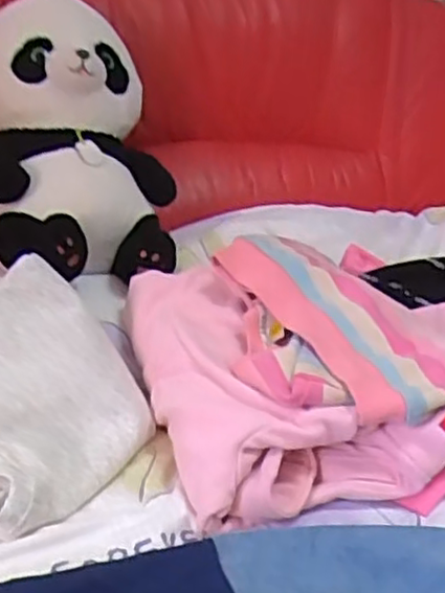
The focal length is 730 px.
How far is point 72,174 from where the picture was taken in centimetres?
99.0

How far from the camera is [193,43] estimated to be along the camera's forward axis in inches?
54.81

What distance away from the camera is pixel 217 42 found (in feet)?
4.666

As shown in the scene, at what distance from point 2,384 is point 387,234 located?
0.783 m

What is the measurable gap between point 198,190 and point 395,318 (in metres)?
0.541

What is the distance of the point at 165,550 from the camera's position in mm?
619

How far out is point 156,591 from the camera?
56.7 cm

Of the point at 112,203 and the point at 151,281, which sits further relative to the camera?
the point at 112,203

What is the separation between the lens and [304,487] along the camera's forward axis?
69.0 cm

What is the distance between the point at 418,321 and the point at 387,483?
0.227 metres

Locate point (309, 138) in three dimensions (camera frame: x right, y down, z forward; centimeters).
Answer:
(20.1, -36.2, 173.0)

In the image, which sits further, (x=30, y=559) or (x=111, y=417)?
(x=111, y=417)

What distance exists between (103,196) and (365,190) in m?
0.647

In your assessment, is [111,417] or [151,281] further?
[151,281]

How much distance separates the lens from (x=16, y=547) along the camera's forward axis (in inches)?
25.04

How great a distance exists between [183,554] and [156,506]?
0.095 m

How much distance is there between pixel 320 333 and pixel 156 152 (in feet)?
1.899

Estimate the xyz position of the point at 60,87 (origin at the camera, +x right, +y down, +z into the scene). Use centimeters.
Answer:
(-21.6, -27.7, 101.3)

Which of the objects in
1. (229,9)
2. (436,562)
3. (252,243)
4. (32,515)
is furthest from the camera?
(229,9)

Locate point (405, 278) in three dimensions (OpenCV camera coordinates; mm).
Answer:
(262, -25, 1045)

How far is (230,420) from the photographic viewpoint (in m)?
0.702

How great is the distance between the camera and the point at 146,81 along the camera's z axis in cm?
141.4

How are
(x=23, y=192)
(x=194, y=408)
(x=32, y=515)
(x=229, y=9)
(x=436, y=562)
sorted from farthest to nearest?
1. (x=229, y=9)
2. (x=23, y=192)
3. (x=194, y=408)
4. (x=32, y=515)
5. (x=436, y=562)
